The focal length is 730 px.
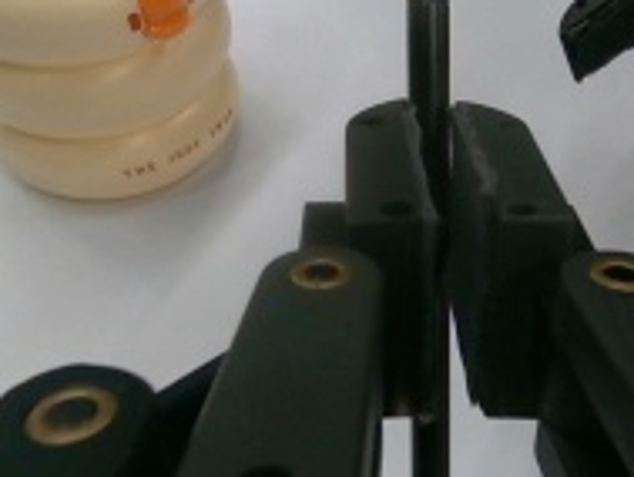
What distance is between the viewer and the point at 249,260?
278mm

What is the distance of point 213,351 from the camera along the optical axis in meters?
0.253

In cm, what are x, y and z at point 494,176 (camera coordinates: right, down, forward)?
(2.3, -0.8, 9.4)

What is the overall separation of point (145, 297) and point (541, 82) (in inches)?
8.29

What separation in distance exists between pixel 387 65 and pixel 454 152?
25.1 cm

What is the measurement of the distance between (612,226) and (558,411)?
0.225 m

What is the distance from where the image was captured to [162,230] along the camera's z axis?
0.947 ft

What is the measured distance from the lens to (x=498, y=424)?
233mm

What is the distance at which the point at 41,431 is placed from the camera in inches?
2.52

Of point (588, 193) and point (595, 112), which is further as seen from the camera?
point (595, 112)

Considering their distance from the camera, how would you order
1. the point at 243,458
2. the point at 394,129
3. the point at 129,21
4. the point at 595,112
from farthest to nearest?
the point at 595,112 → the point at 129,21 → the point at 394,129 → the point at 243,458

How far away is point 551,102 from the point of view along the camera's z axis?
0.336m

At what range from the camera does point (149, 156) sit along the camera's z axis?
0.277m

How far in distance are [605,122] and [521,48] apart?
63 mm

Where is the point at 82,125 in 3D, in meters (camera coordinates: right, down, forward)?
(-0.080, -0.039, 0.259)

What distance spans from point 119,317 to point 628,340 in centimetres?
22.1

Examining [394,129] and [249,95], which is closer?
[394,129]

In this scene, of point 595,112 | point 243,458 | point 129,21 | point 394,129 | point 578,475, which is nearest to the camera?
point 243,458

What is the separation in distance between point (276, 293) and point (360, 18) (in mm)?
323

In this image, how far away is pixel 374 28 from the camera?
0.372 metres

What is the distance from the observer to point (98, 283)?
10.76 inches

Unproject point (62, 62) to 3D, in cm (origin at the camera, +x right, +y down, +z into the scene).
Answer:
(-8.0, -5.6, 24.0)

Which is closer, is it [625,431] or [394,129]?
[625,431]
